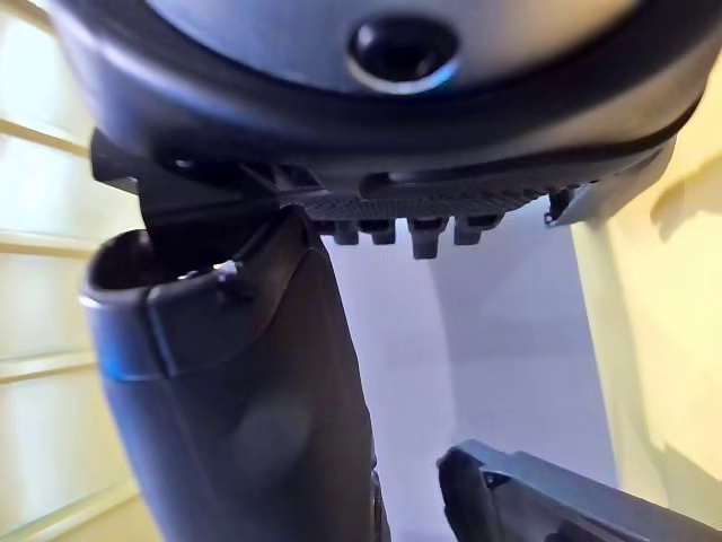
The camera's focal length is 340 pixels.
The surface at 301,503 has a depth from the camera of 6.7 cm.
The camera is separated from the surface at 371,506 by 8.4 cm.
Looking through the camera, the surface at 238,435 is about 6.2 cm away.
